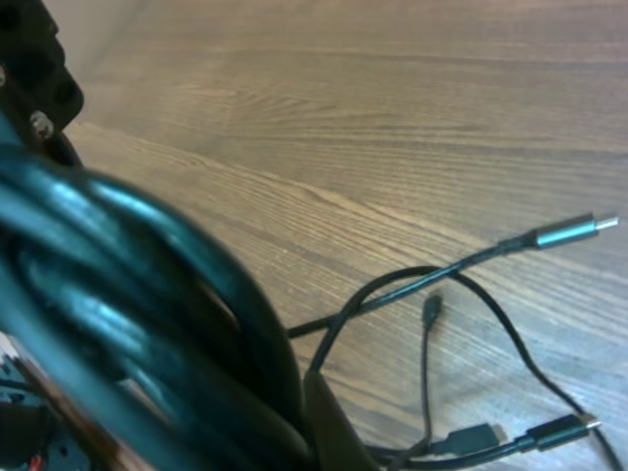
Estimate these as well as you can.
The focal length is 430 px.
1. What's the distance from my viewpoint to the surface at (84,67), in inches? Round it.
36 inches
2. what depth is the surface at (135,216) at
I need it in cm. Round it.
7 centimetres
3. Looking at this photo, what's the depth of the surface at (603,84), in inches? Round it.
17 inches
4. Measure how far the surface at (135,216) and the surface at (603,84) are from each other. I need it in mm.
489 millimetres
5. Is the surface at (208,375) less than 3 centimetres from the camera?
no
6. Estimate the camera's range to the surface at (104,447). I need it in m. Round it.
0.43 metres
